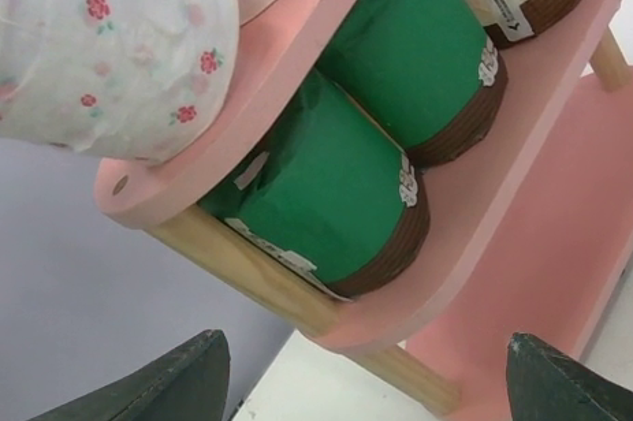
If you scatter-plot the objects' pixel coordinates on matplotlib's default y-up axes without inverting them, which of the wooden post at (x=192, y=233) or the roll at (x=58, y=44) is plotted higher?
The wooden post.
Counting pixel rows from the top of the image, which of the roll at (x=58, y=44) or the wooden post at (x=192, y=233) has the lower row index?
The roll.
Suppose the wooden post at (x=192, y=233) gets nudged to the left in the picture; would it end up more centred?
No.
